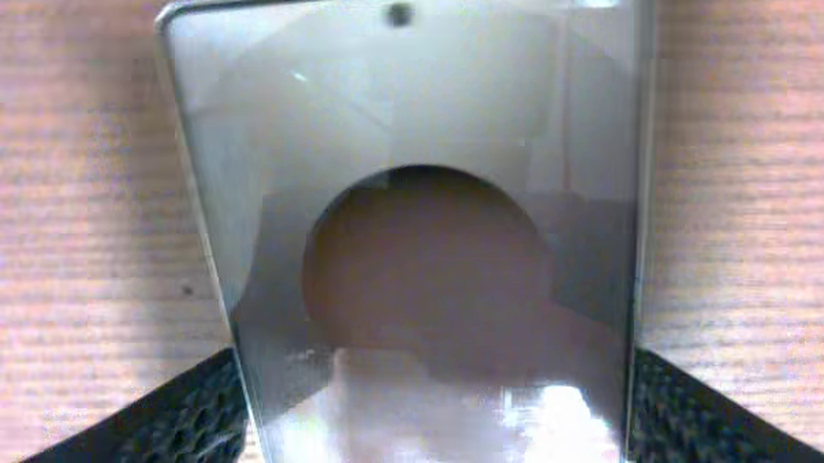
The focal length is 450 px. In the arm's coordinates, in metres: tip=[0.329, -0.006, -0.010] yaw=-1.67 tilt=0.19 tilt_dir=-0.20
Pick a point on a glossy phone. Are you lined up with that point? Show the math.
Glossy phone: at (425, 205)
Spot straight below the gripper: (436, 374)
Gap right in the image ~ -0.002 m
Gap up in the image ~ 0.038 m
Image right, in the arm's axes = (cos(yaw), sin(yaw)) = (cos(-1.67), sin(-1.67)) = (-0.099, -0.995)
Image up, in the arm's axes = (-sin(yaw), cos(yaw)) = (0.995, -0.099)
Move = gap right * image right + gap up * image up = -0.002 * (-0.099, -0.995) + 0.038 * (0.995, -0.099) = (0.038, -0.002) m
Goal = tip + move = (0.329, -0.006) + (0.038, -0.002) = (0.367, -0.008) m
Length of the move = sqrt(0.038**2 + (-0.002)**2) = 0.038 m
Lined up (within 0.02 m)? 0.038 >= 0.02, so no
